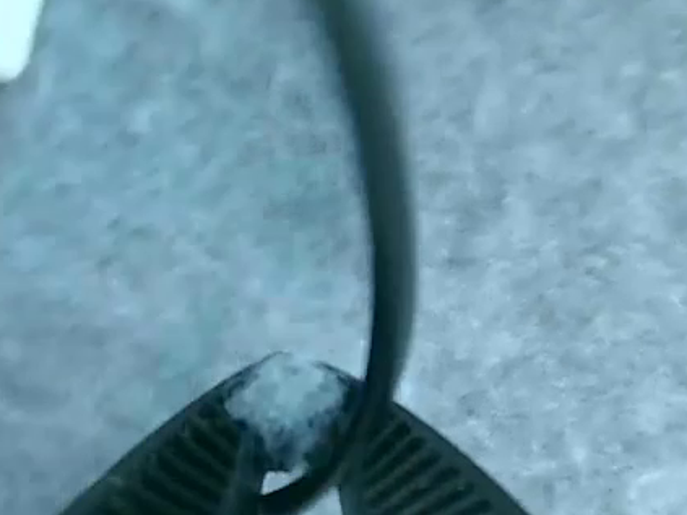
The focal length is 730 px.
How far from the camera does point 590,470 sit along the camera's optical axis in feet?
0.51

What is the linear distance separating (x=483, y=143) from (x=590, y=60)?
26 millimetres

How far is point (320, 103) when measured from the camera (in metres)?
0.14

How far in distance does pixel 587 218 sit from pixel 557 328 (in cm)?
2.4

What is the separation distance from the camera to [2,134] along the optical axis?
0.443ft

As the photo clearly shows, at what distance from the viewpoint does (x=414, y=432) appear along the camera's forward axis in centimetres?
10.9

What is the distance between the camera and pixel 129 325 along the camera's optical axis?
0.14 m

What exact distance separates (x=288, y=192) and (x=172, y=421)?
50mm

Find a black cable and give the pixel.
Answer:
(374,181)

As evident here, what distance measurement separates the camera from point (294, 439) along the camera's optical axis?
0.372 ft

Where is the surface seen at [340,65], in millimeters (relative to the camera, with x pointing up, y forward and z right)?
(36, 138, -1)

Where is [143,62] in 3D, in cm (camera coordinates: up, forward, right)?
(3.6, 13.5, -3.7)

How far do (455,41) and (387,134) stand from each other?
22mm

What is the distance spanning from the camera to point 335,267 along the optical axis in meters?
0.14

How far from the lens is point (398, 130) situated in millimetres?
140
